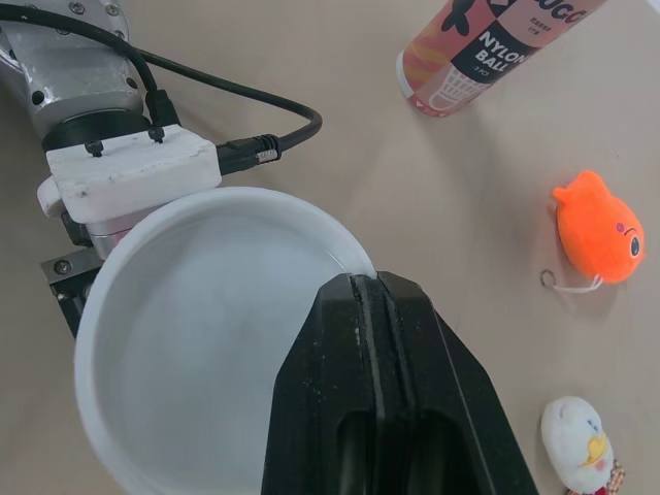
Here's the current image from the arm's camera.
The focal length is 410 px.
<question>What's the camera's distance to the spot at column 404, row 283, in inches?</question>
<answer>3.3 in.</answer>
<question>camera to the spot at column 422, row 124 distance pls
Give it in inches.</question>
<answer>12.9 in.</answer>
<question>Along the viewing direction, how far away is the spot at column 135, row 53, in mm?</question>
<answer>186 mm.</answer>
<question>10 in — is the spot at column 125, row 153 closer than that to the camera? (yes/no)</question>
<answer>Yes.</answer>
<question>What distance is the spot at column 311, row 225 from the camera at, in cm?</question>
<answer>10.2 cm.</answer>
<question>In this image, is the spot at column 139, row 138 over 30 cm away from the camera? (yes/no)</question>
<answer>No.</answer>
